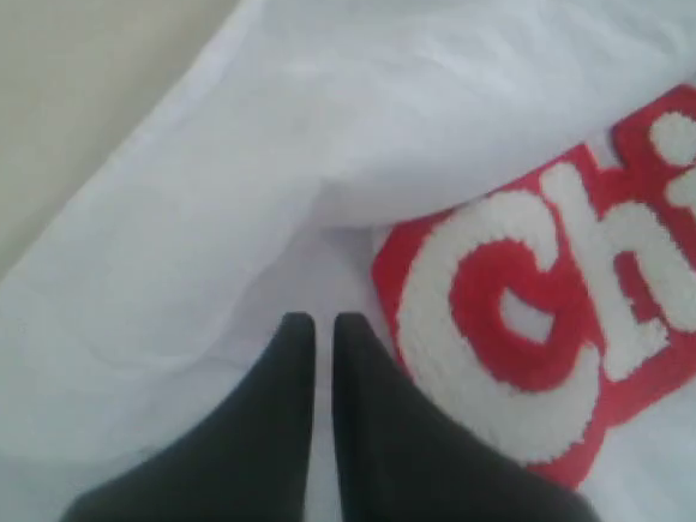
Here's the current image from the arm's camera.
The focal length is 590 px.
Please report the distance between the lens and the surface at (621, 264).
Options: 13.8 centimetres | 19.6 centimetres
19.6 centimetres
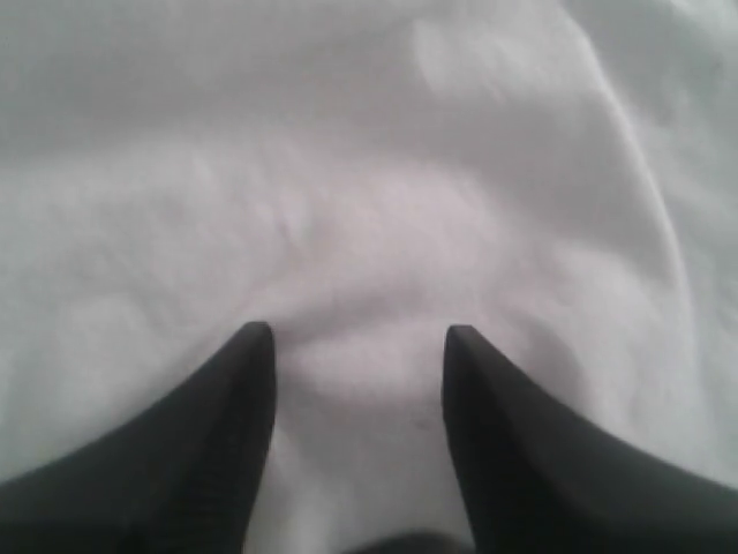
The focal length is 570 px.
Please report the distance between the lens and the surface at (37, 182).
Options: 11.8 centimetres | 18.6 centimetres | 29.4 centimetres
11.8 centimetres
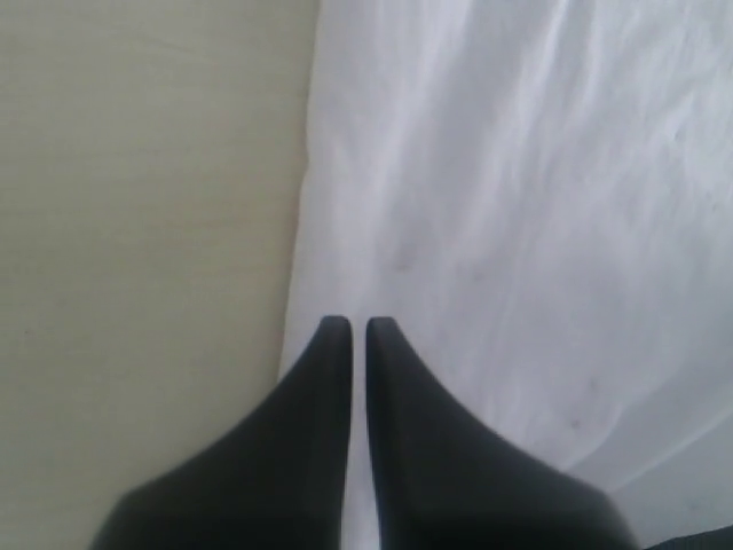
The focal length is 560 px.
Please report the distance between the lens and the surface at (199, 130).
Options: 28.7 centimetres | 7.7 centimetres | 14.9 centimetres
14.9 centimetres
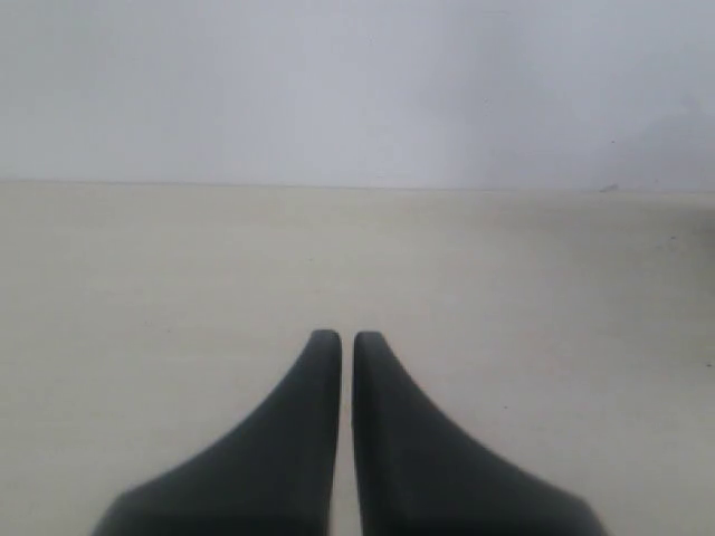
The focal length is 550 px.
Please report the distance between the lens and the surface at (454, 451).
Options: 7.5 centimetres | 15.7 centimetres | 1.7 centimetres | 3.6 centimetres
7.5 centimetres
